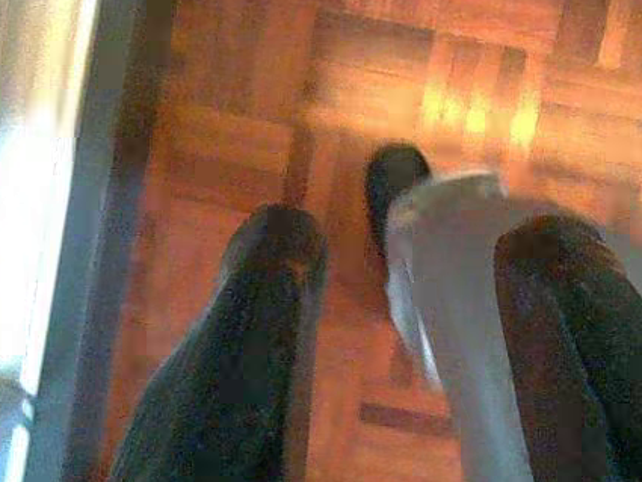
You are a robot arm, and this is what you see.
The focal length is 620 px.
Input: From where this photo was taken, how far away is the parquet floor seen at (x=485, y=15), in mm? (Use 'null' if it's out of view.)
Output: 594 millimetres
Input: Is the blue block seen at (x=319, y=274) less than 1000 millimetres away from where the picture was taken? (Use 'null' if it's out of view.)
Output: null
